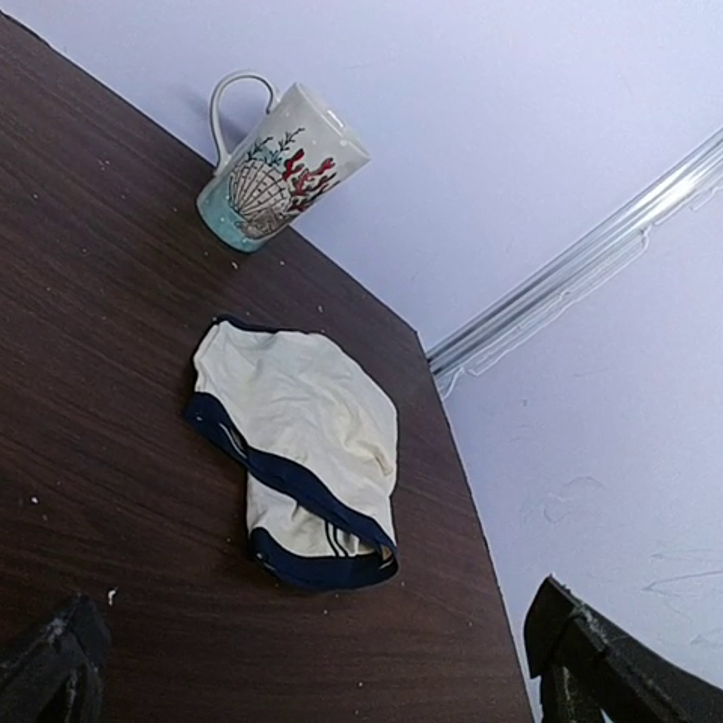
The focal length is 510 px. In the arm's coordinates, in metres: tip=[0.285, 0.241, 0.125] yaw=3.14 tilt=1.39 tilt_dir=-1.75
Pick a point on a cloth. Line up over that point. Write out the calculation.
Cloth: at (294, 410)
Going straight down, the gripper lands at: (92, 697)
Error right in the picture ≈ 0.077 m
Error up in the picture ≈ 0.193 m
Picture right, in the arm's axes = (cos(yaw), sin(yaw)) = (cos(3.14), sin(3.14)) = (-1.000, 0.002)
Picture up, in the arm's axes = (-sin(yaw), cos(yaw)) = (-0.002, -1.000)
Move = error right × picture right + error up × picture up = 0.077 × (-1.000, 0.002) + 0.193 × (-0.002, -1.000) = (-0.077, -0.193) m
Goal = tip + move = (0.285, 0.241) + (-0.077, -0.193) = (0.208, 0.048) m
Length of the move = √((-0.077)² + (-0.193)²) = 0.208 m
Already lined up (within 0.02 m)? 0.208 ≥ 0.02, so no
